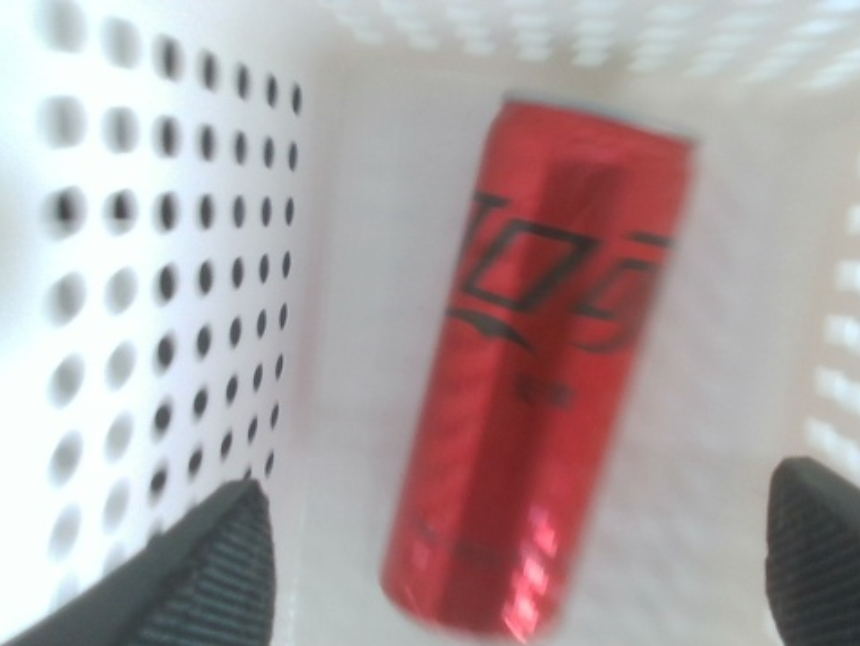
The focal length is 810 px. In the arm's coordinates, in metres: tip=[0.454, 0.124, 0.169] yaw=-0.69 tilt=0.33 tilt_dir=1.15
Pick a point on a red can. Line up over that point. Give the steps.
Red can: pixel (535, 405)
Spot straight below the gripper: (557, 411)
Error right in the picture ≈ -0.006 m
Error up in the picture ≈ 0.001 m
Picture right, in the arm's axes = (cos(yaw), sin(yaw)) = (cos(-0.69), sin(-0.69)) = (0.771, -0.637)
Picture up, in the arm's axes = (-sin(yaw), cos(yaw)) = (0.637, 0.771)
Move = error right · picture right + error up · picture up = -0.006 · (0.771, -0.637) + 0.001 · (0.637, 0.771) = (-0.004, 0.005) m
Goal = tip + move = (0.454, 0.124) + (-0.004, 0.005) = (0.450, 0.129) m
Distance to move = √((-0.004)² + 0.005²) = 0.006 m
Lined up already (within 0.02 m)? 0.006 < 0.02, so yes
